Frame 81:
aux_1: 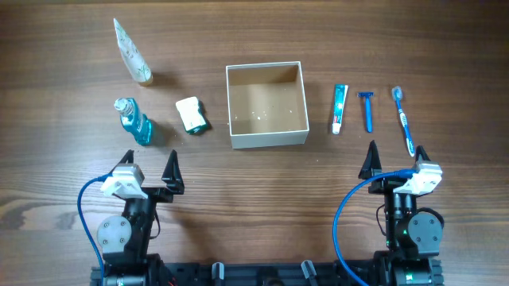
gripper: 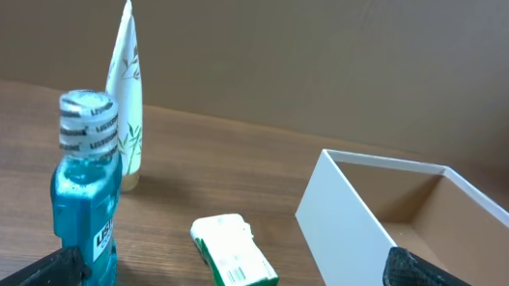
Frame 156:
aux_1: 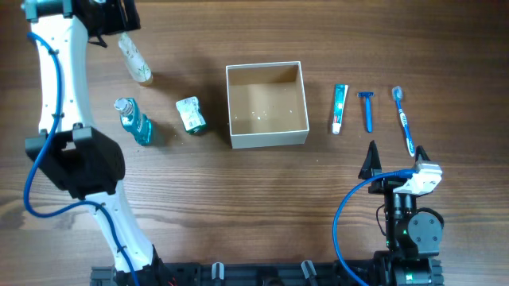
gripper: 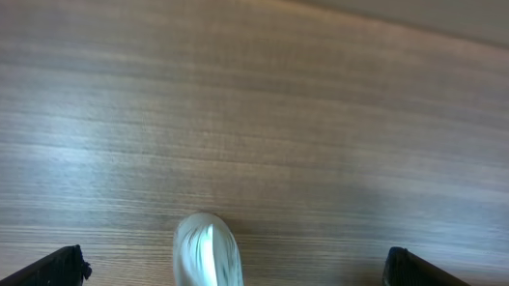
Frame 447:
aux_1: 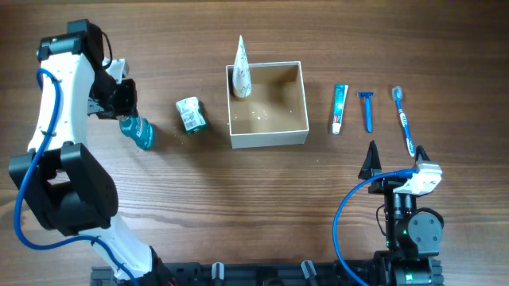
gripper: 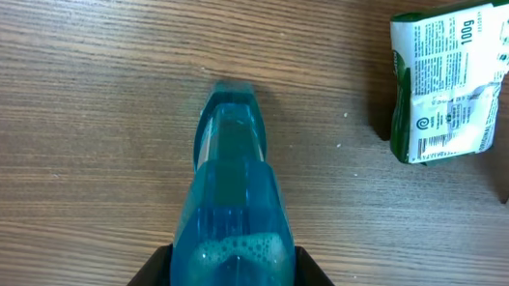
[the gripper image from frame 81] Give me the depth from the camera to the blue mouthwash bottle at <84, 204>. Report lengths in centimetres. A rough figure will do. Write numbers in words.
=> seventeen centimetres
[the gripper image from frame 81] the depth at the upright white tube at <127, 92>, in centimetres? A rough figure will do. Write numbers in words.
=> thirty-one centimetres
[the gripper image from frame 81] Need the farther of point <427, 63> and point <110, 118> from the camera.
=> point <427, 63>
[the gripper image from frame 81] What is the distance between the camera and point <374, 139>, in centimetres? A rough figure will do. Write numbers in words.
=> seventy centimetres
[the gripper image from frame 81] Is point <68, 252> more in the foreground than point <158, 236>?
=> yes
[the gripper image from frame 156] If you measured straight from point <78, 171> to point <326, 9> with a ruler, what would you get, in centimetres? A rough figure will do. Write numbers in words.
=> thirty centimetres
